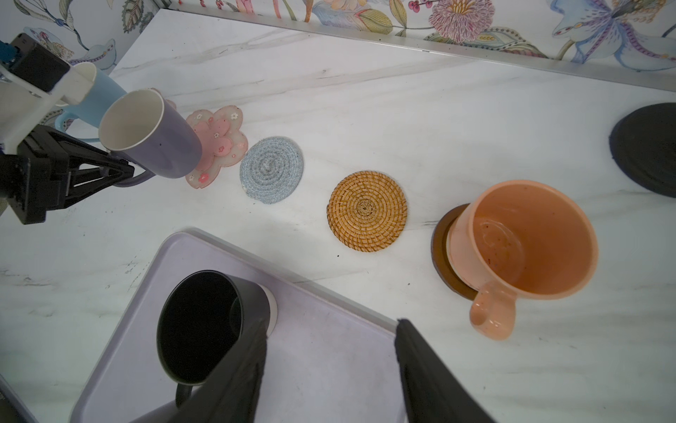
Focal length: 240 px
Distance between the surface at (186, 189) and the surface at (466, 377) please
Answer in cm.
45.7 centimeters
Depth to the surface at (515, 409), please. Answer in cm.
23.5 centimeters
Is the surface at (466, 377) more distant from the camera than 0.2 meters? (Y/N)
Y
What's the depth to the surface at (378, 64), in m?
0.408 meters
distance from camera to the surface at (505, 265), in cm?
26.4 centimeters
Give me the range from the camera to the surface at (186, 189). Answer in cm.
39.9 centimeters
